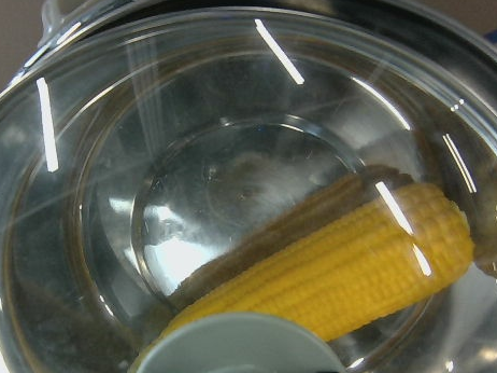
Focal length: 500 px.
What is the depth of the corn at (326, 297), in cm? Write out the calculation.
True size ≈ 4.7 cm
Opposite edges: (292, 244), (348, 331)
Size in the image = √((348 − 292)² + (331 − 244)²) = 103 px
Distance = focal length × true size / size in the image = 500 × 4.7 / 103 = 22.8 cm
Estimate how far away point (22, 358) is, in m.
0.225
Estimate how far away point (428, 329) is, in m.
0.233
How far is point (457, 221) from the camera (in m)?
0.206
